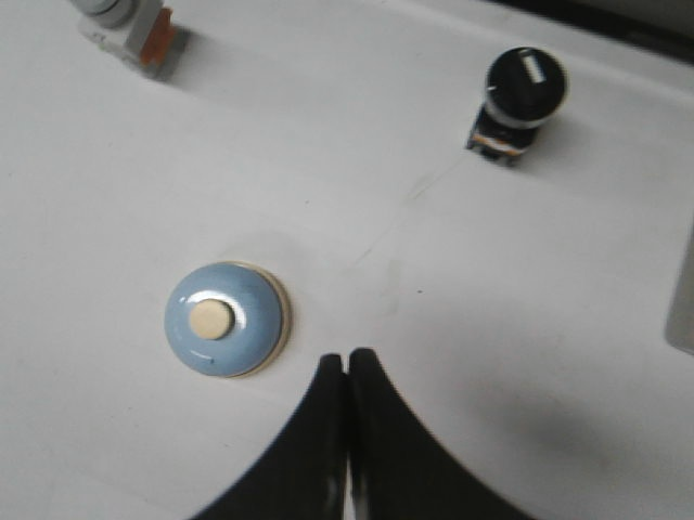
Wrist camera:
- Can you tell how far the bell at <226, 319> is from the camera? Give it in meters.
- ~0.257 m
- Any idea how wide the bell at <226, 319> is? Give it in meters.
- ~0.064 m
